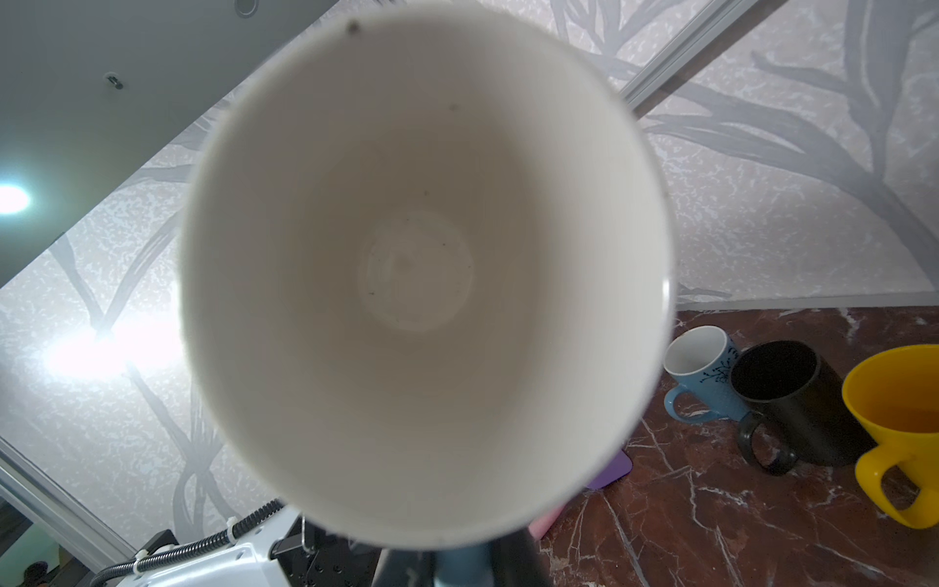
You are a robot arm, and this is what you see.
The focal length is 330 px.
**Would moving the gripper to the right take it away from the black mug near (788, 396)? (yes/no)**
no

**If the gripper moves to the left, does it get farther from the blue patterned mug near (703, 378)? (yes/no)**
yes

